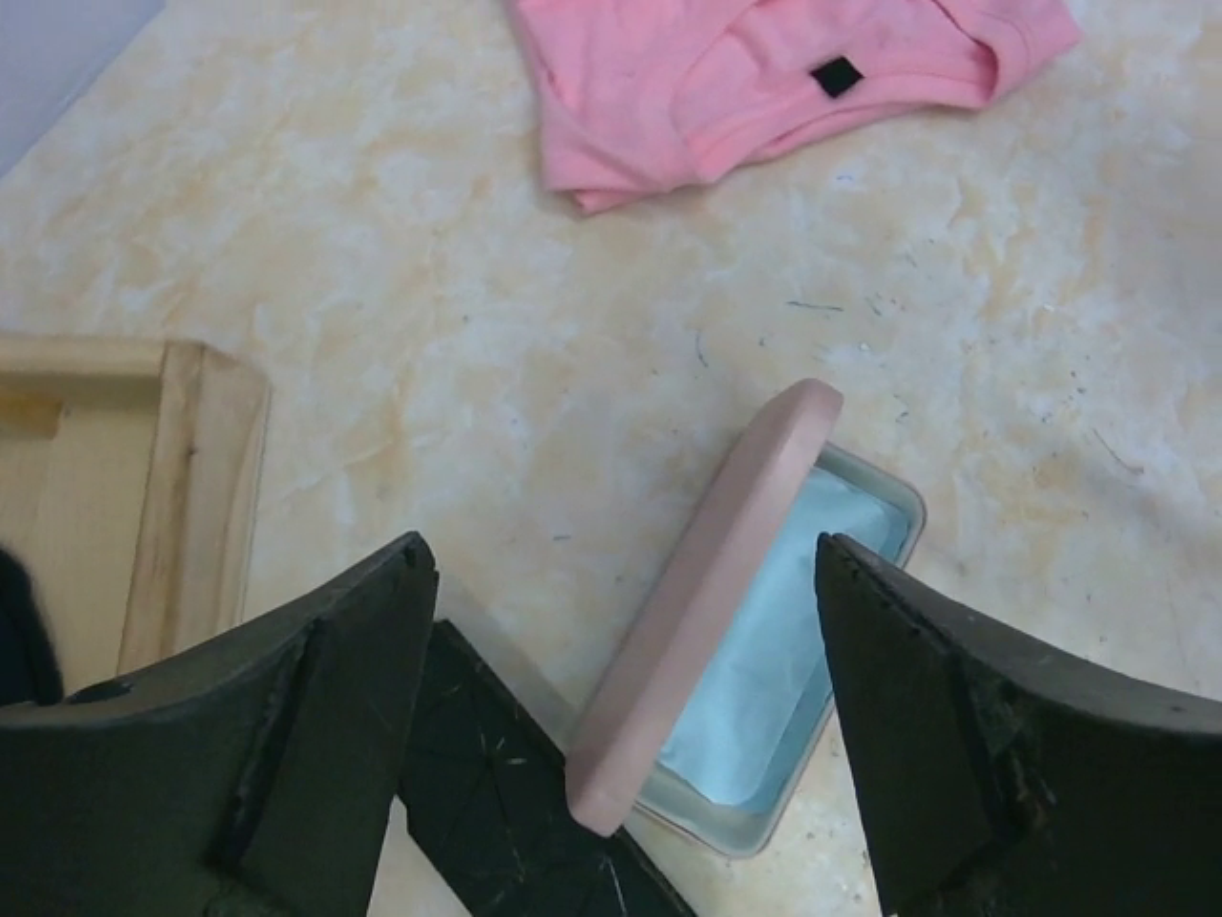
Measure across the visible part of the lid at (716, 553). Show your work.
True span ~ 15.6 cm
Edge pixels: (576, 819), (809, 380)
Span in the image = sqrt((809 - 576)**2 + (819 - 380)**2) = 497 px
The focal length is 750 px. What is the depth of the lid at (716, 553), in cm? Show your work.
Distance = focal length * true span / span in the image = 750 * 15.6 / 497 = 23.5 cm
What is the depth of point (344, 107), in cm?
37.1
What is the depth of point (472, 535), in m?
0.32
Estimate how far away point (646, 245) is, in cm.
34.6
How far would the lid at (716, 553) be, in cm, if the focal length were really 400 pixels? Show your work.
Distance = focal length * true span / span in the image = 400 * 15.6 / 497 = 12.6 cm
